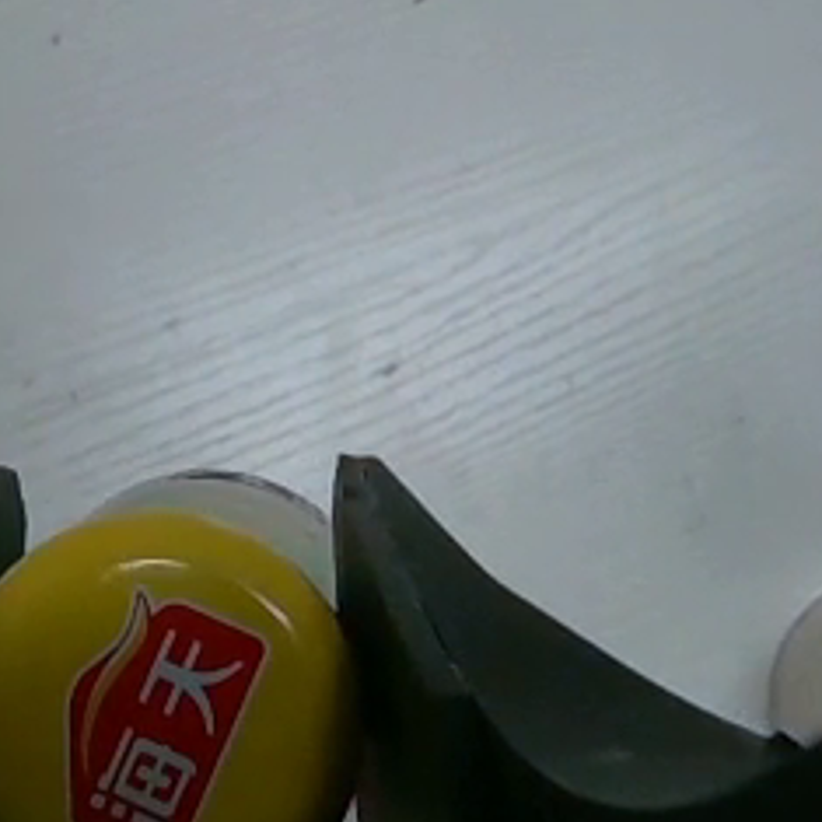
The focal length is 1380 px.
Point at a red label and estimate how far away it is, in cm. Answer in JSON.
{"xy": [159, 704], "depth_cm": 10.3}
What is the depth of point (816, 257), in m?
0.320
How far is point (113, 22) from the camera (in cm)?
33.0
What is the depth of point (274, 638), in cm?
10.4
